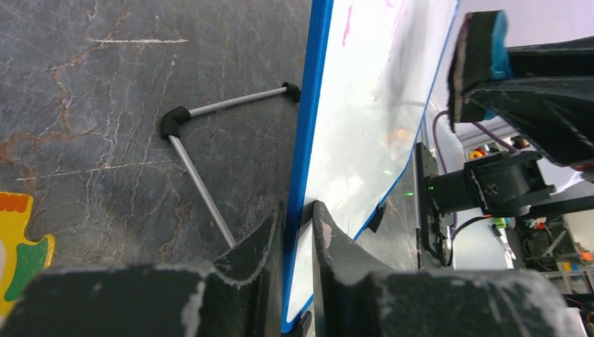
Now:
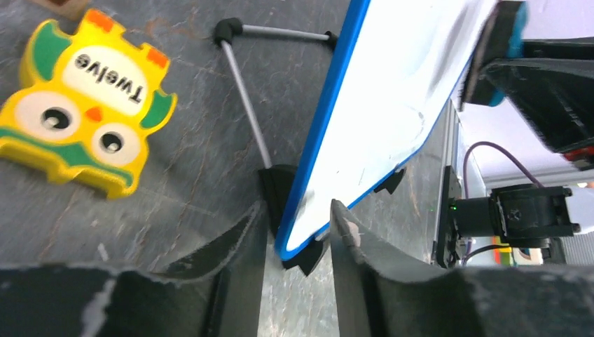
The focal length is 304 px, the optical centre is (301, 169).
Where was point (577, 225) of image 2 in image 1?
[552, 186]
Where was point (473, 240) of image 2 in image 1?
[458, 213]
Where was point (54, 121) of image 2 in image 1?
out of view
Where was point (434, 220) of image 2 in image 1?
[413, 206]
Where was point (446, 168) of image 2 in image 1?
[417, 145]
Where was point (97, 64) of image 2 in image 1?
out of view
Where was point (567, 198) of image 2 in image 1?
[538, 161]
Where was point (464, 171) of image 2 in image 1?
[435, 140]
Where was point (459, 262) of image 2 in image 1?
[448, 241]
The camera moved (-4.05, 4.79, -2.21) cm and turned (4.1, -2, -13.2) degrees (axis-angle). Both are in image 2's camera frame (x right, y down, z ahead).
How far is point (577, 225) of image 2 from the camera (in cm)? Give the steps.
Same point in image 1: (552, 186)
Lens distortion: small
With the camera's turn undone = (552, 186) rotated by (-4.1, 2, 13.2) degrees = (560, 269)
Disparity in y = 269 - 225 = 44 px
Pixels from centre = 269 - 169 = 100 px
Depth = (focal length × move down - pixels from centre × move ahead) / disparity = (304 × 4.79 - 100 × (-2.21)) / 44 = (1456.16 - (-221)) / 44 = 1677.16 / 44 = 38.1 cm
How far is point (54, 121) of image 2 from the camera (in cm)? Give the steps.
Same point in image 1: out of view, so can't triangulate
Estimated depth ≈ 10.7 cm
